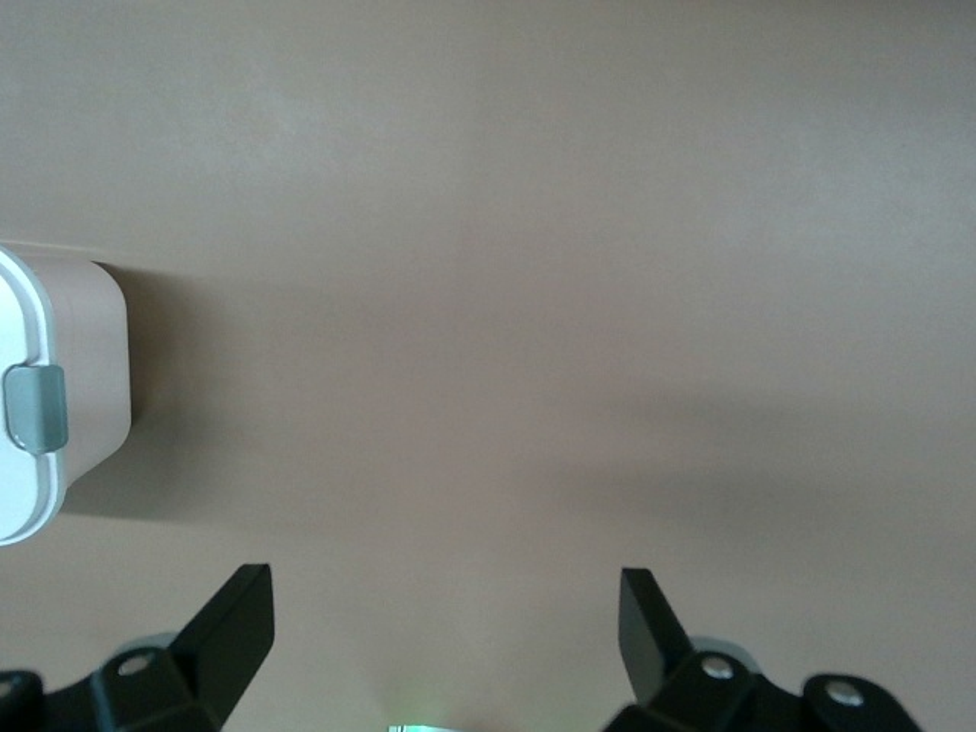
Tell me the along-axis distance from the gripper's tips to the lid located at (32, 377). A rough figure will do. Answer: about 25 cm
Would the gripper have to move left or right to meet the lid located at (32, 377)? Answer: left
